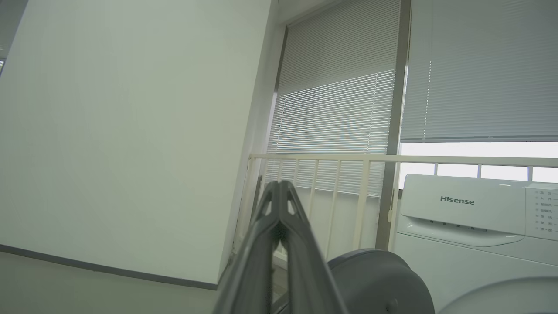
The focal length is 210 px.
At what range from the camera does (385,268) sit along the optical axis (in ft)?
0.678

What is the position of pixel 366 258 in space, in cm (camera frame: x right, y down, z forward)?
(8.8, 10.9, 21.4)

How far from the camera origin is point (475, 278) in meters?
0.326

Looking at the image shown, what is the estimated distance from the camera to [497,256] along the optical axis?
1.038ft

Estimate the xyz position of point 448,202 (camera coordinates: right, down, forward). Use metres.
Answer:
(0.310, 0.094, 0.380)

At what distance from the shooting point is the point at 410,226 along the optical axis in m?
0.402

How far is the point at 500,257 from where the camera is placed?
0.314 meters

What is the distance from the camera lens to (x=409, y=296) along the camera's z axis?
0.708ft

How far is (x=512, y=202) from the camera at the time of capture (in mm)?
326

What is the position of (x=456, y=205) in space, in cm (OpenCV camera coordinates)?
(31.7, 9.7, 37.2)

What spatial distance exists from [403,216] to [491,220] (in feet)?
0.441

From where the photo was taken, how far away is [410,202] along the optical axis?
0.417 m

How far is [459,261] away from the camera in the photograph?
0.344 metres
